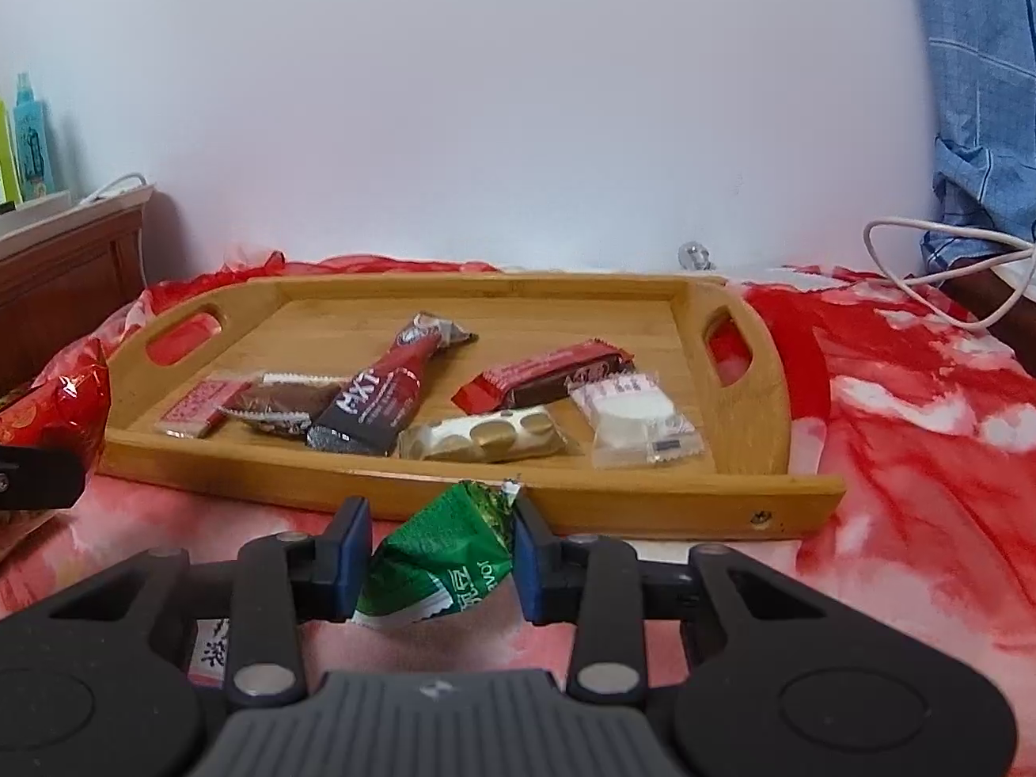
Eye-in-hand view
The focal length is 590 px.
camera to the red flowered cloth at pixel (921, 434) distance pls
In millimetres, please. Around 221 mm
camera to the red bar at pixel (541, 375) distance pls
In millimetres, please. Around 270 mm
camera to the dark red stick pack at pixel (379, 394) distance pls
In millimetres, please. Around 272 mm
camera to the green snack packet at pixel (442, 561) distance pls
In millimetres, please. Around 127 mm
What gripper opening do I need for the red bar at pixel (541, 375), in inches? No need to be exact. Around 1 in
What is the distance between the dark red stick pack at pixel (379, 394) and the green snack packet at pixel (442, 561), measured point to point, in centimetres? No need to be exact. Around 15 cm
